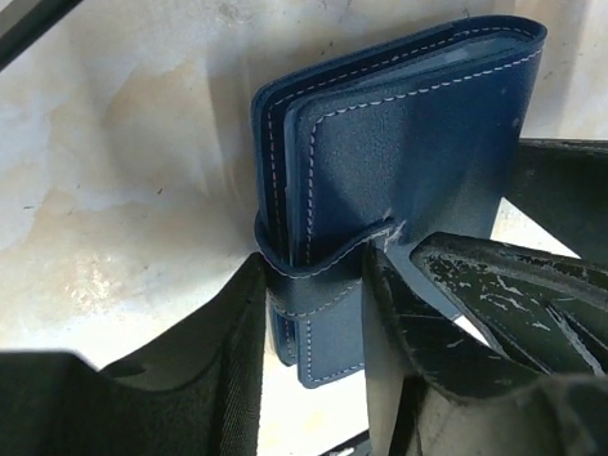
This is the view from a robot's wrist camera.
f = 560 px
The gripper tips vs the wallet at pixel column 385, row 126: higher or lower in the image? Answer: lower
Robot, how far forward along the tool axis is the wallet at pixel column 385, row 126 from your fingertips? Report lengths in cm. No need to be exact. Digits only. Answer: 1
